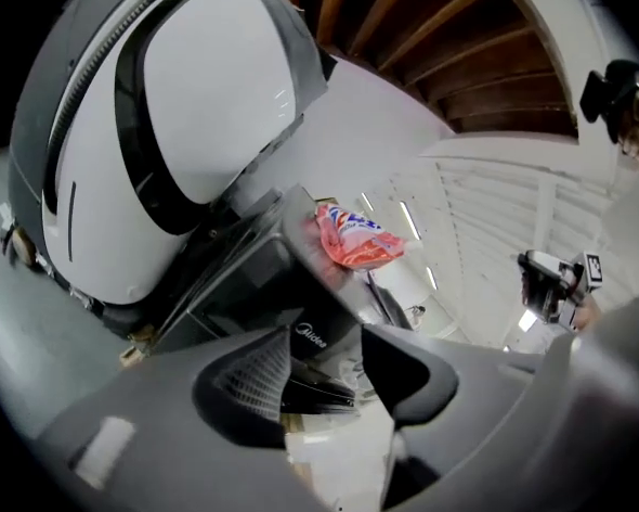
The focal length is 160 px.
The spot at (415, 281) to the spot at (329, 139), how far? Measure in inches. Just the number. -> 238.3
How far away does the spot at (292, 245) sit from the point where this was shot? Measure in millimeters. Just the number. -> 135
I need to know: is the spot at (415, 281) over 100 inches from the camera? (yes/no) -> Yes.
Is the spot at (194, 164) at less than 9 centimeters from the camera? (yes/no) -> No.
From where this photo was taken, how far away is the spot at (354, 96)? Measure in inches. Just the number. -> 38.8
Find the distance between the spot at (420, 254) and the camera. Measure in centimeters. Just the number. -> 463.6
